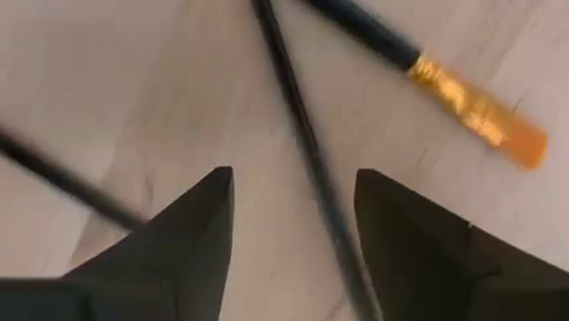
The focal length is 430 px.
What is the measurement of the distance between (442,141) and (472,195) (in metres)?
0.03

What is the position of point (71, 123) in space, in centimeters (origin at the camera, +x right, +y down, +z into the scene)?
(-5.9, -1.0, 11.6)

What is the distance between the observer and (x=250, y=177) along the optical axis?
132 mm

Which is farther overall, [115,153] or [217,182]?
[115,153]

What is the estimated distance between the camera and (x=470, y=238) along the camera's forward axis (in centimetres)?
7.1

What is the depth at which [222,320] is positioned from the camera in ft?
0.51

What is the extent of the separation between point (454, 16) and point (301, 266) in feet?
0.30

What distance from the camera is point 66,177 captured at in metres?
0.12

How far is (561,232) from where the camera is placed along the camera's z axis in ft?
0.54

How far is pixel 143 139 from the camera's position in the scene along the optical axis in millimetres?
121

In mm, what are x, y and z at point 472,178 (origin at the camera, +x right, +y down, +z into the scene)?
(62, 6, 147)

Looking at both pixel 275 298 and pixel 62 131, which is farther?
pixel 275 298

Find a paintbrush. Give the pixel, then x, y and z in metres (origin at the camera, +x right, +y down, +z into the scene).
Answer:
(307, 145), at (0.007, -0.005, 0.130)

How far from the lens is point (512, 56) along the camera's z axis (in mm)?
131

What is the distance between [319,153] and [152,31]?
6.0 cm

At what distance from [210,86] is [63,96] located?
0.04 m

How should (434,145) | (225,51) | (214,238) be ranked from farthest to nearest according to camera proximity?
(434,145) > (225,51) > (214,238)

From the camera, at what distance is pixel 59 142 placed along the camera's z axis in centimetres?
11.7
